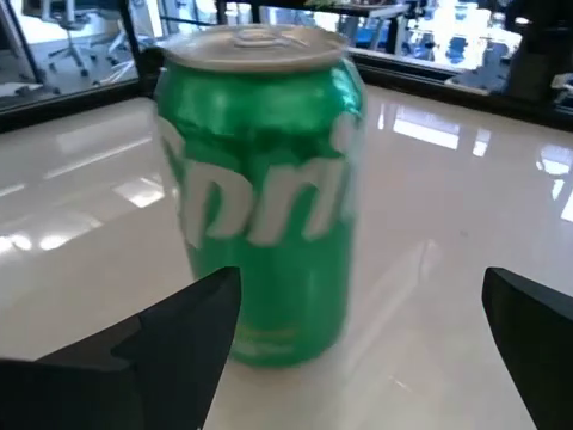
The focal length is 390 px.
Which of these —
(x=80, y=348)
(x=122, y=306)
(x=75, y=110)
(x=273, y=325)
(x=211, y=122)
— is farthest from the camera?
(x=75, y=110)

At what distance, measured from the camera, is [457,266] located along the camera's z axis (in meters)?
0.212

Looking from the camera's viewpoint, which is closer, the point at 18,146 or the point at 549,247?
the point at 549,247

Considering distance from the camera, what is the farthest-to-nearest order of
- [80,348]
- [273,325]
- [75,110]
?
[75,110] → [273,325] → [80,348]

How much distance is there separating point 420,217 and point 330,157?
160 millimetres

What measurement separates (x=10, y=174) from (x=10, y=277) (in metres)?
0.134

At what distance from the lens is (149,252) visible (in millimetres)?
233

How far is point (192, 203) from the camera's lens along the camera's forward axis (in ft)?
0.395

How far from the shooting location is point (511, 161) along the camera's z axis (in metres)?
0.312

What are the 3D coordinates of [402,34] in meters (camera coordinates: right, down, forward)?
(0.604, -0.935, 1.961)

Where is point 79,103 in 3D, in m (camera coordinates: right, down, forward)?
(-0.217, -0.117, 0.422)

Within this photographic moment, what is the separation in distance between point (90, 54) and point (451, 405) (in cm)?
434.4

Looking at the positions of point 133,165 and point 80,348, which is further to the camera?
point 133,165

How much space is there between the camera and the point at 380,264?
217 mm

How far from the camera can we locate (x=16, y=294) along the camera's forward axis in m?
0.210

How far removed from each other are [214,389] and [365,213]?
18.7cm

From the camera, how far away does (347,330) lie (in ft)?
0.590

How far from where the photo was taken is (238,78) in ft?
0.340

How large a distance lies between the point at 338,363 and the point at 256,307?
54 mm

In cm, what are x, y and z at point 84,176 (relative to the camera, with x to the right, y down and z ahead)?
(-15.7, -3.0, 31.3)

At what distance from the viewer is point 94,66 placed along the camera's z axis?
3634 millimetres

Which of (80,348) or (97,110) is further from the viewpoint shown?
(97,110)
